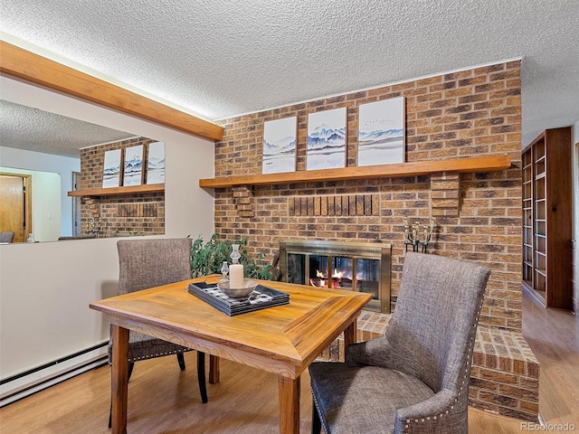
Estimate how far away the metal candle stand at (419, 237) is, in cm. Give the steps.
Opposite edges: (406, 217), (406, 252)
Actual size ≈ 29.4 cm
Apparent size = 252 − 217 = 35 px
Focal length ≈ 310 px
Distance from the camera = focal length × actual size ÷ apparent size = 310 × 29.4 ÷ 35 = 260.4 cm
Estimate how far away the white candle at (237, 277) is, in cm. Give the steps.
Opposite edges: (236, 263), (236, 288)
Actual size ≈ 12.0 cm
Apparent size = 288 − 263 = 25 px
Distance from the camera = focal length × actual size ÷ apparent size = 310 × 12.0 ÷ 25 = 148.8 cm
